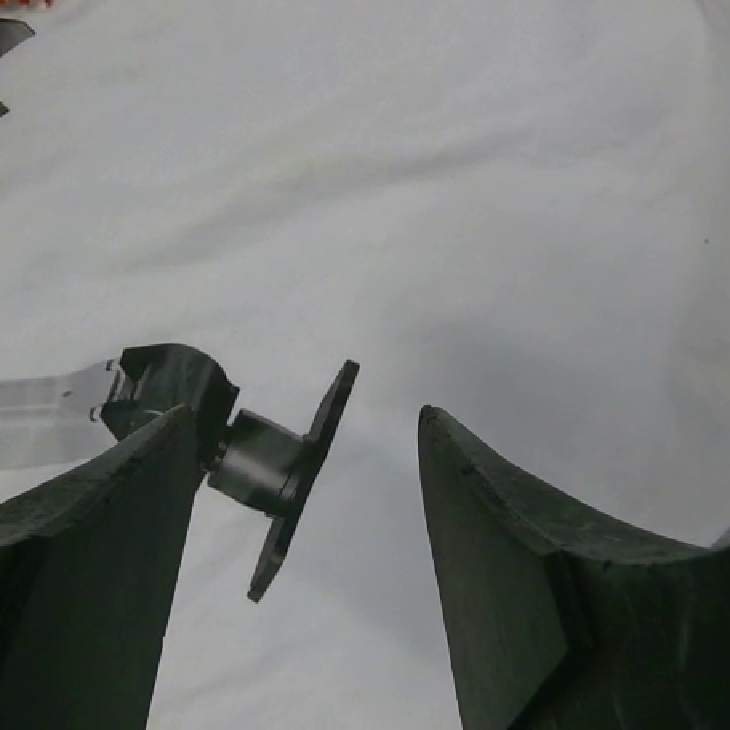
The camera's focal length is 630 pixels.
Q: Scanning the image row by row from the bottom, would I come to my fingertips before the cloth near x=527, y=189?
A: yes
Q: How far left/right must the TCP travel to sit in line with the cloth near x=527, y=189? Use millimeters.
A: right 86 mm
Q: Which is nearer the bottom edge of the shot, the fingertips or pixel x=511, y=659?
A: pixel x=511, y=659
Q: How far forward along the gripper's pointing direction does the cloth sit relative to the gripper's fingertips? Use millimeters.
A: 134 mm
